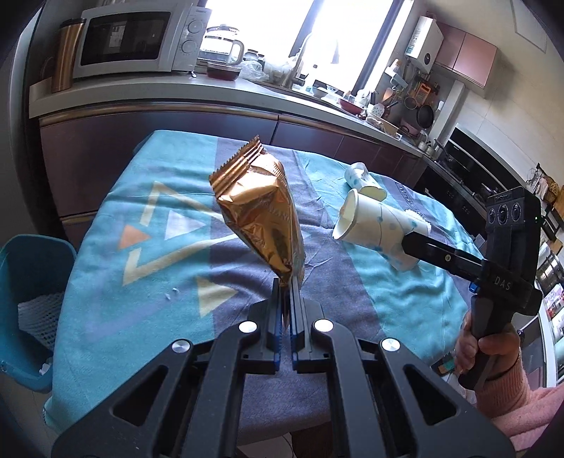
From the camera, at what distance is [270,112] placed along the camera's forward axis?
59.5cm

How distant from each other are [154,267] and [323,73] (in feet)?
5.35

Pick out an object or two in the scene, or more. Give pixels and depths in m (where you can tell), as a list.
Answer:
- gold foil snack wrapper [259,211]: 0.094 m
- microwave [138,41]
- cloth-covered table [148,197]: 0.212 m
- blue trash bin [28,303]

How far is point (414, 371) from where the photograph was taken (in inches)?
1.92

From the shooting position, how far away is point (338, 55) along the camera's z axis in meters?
0.79

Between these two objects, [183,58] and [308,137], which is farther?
[308,137]

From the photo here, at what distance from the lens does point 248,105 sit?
546mm

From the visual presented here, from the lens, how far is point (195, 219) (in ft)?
0.71

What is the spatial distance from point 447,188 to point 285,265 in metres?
1.74

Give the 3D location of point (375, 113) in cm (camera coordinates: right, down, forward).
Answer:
(74.6, -92.7, 147.0)

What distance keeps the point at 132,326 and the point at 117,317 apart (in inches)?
0.55

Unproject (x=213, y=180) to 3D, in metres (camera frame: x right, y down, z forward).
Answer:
(-0.030, -0.020, 0.089)

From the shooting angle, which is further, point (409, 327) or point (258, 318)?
point (409, 327)

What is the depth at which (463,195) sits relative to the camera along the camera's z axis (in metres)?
1.18

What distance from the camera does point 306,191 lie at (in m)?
0.35

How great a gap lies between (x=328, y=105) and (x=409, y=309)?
1256 millimetres

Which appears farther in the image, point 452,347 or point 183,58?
point 183,58

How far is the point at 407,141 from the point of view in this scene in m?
1.51
